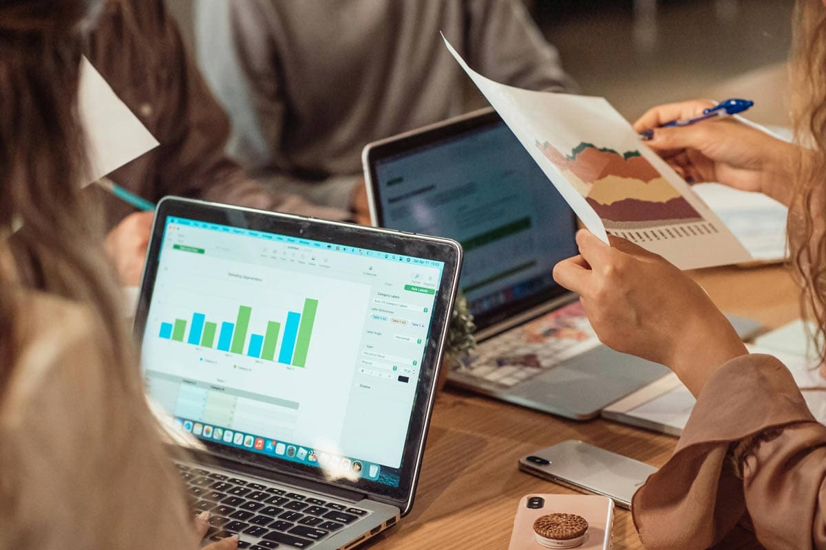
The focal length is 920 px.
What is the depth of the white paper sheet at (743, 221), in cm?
148.8
